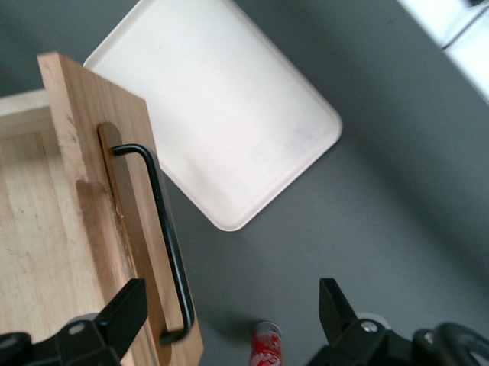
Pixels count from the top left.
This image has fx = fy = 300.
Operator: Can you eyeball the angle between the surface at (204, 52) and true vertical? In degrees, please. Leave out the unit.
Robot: 90
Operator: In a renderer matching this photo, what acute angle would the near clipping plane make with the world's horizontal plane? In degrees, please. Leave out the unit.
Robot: 8
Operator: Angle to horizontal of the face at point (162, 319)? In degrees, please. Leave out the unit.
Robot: 86
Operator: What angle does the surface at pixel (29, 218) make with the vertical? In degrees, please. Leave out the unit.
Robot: 89
